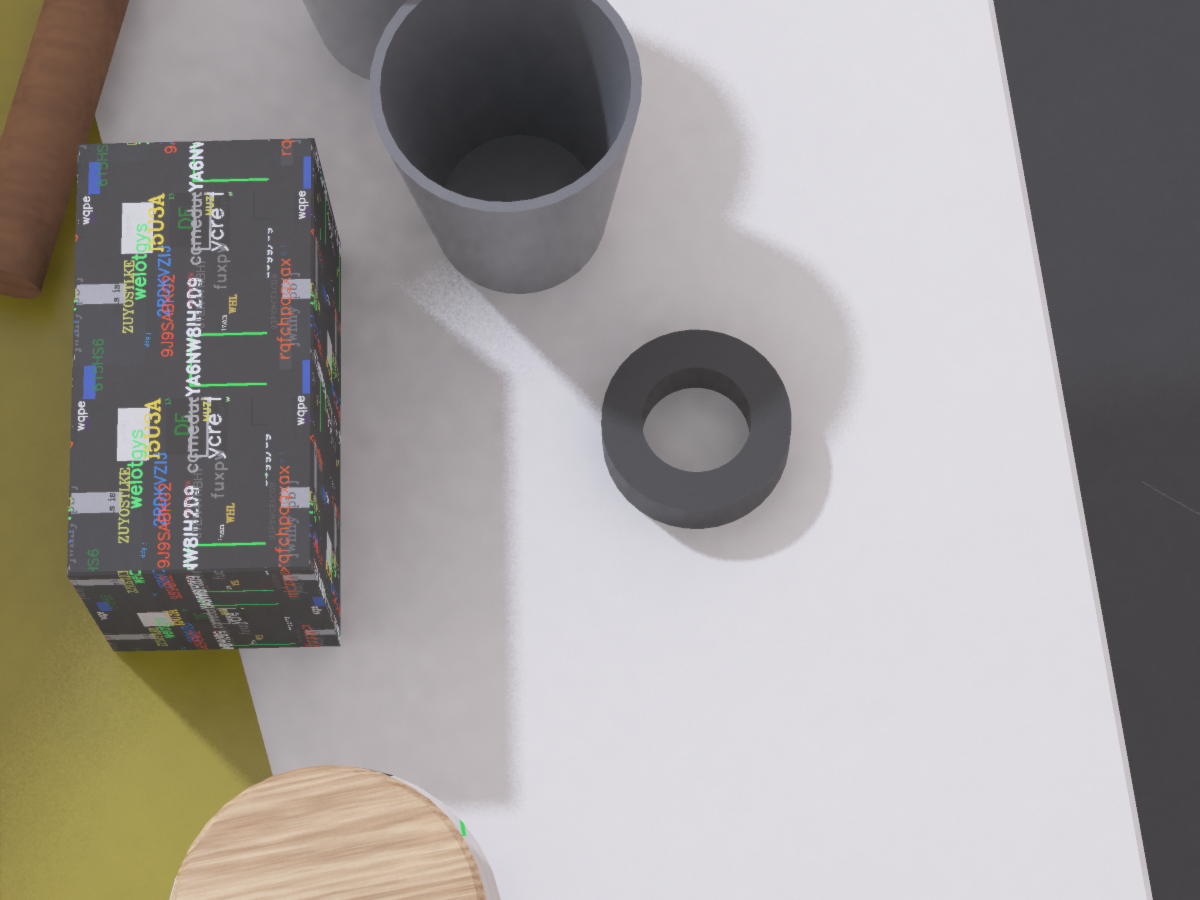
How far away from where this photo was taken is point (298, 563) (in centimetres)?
94.5

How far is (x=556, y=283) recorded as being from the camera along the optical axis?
1.055 meters

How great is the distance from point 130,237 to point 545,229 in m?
0.115

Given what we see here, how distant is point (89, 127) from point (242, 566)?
7.20 inches

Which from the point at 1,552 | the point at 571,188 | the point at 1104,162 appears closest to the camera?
the point at 571,188

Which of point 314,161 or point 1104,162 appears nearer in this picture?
point 314,161

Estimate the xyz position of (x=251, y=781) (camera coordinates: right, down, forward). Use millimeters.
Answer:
(-100, 95, 1014)

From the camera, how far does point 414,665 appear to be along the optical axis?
40.32 inches

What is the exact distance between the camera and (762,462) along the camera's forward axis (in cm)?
102.1

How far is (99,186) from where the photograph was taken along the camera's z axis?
97.8 centimetres

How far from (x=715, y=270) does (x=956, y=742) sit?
160 mm

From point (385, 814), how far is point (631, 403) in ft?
0.592

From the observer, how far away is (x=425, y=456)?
3.422 feet

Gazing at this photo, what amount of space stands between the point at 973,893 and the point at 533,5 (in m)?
0.282

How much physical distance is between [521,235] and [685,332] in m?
0.070

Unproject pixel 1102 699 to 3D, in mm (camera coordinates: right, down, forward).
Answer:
(145, 72, 1017)

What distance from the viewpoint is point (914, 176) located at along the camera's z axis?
3.500ft

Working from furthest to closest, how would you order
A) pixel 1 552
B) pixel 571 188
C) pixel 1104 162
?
pixel 1104 162
pixel 1 552
pixel 571 188

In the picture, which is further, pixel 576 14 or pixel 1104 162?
pixel 1104 162

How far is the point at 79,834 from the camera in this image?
101.1 cm

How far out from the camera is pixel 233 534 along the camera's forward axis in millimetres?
947

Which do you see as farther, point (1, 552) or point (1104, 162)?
point (1104, 162)

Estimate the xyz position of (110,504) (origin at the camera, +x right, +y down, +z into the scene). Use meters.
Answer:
(-0.132, 0.015, 0.950)
